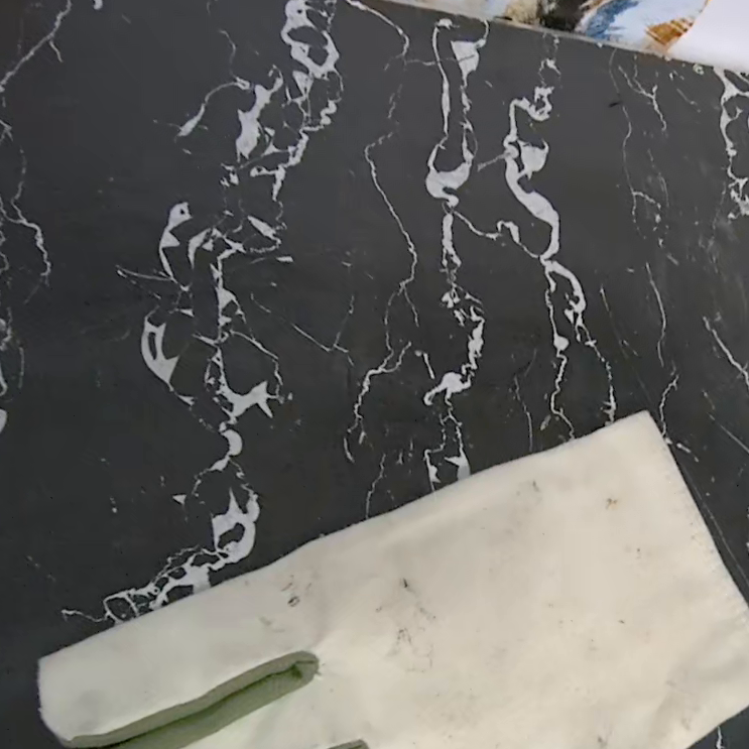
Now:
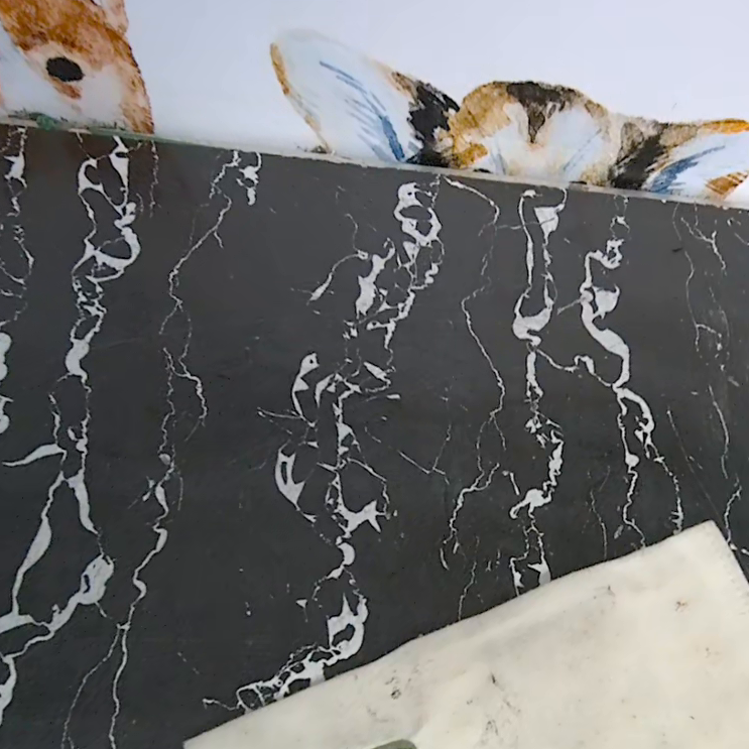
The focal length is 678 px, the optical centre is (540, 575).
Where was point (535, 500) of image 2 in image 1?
[453, 385]
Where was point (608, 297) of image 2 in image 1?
[535, 155]
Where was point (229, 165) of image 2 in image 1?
out of view
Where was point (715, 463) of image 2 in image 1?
[650, 349]
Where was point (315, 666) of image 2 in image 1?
[198, 571]
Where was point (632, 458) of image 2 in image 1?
[561, 340]
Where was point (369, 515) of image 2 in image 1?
[258, 398]
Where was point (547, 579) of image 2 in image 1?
[466, 473]
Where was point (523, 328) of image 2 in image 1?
[438, 185]
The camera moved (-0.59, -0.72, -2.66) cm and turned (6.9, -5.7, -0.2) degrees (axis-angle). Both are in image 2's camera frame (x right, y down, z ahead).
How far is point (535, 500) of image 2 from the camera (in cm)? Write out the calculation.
Same point in image 1: (453, 385)
Lens distortion: small, but non-square pixels can throw off triangulation
Depth by eye ≈ 33.1 cm
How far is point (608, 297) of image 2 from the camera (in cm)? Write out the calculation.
Same point in image 1: (535, 155)
Lens distortion: small, but non-square pixels can throw off triangulation
Depth by eye ≈ 38.5 cm
